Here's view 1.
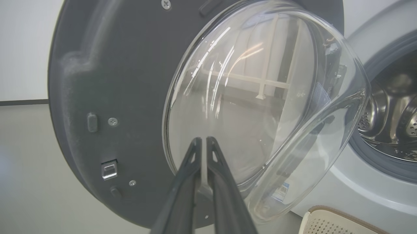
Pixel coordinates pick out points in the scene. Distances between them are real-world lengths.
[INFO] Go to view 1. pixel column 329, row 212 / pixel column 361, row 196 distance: 9.9 centimeters
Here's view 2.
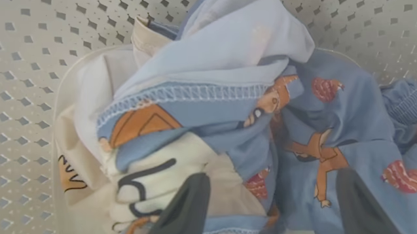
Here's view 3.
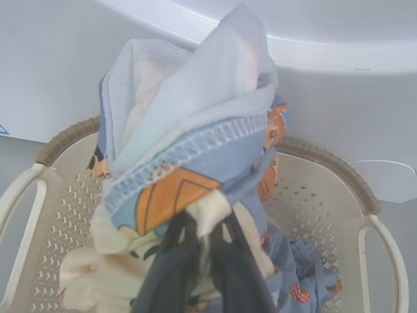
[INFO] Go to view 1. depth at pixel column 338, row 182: 41.5 centimeters
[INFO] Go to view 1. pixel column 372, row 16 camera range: 27.5 centimeters
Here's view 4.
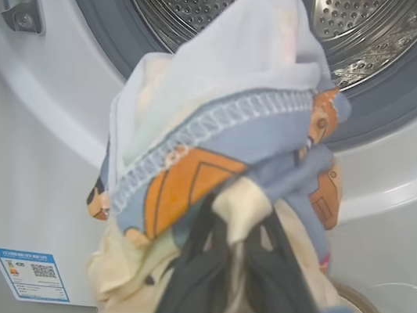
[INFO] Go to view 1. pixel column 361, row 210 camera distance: 39.5 centimeters
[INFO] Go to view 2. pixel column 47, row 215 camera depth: 20.2 centimeters
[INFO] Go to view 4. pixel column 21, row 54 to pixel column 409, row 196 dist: 35.0 centimeters
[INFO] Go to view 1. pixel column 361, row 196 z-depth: 38.6 centimeters
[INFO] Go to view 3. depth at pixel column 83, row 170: 25.6 centimeters
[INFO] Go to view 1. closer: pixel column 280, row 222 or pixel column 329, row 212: pixel column 329, row 212
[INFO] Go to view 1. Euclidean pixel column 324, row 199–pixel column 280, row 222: 15.4 centimeters
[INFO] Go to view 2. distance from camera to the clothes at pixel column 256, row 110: 13.3 centimeters
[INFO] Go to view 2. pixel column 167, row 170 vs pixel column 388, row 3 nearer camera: pixel column 167, row 170
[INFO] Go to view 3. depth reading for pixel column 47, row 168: 21.9 centimeters
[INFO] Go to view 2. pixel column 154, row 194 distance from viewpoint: 12.7 centimeters
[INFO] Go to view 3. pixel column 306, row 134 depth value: 25.9 centimeters
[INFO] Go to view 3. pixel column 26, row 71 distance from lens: 21.8 centimeters
